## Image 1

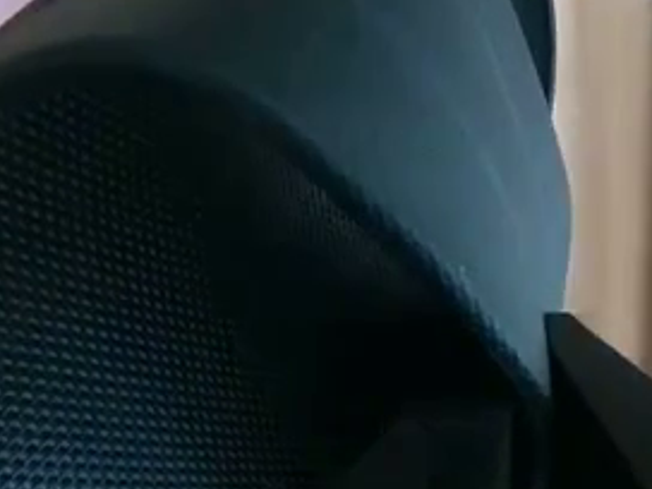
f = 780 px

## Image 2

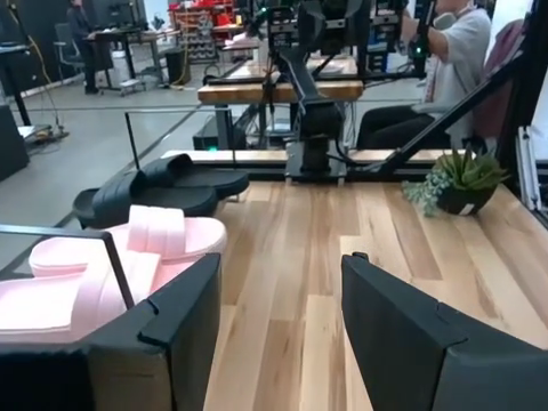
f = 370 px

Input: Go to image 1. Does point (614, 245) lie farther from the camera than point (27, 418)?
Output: yes
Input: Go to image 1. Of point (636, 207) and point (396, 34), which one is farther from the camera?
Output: point (636, 207)
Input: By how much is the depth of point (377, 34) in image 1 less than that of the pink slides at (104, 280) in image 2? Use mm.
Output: 271 millimeters
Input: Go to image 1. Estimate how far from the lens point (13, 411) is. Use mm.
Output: 105 millimeters
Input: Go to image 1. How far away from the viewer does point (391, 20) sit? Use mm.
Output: 98 millimeters
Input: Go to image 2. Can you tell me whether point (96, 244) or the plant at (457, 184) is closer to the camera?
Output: point (96, 244)
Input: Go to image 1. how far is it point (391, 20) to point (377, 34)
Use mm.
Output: 5 millimeters
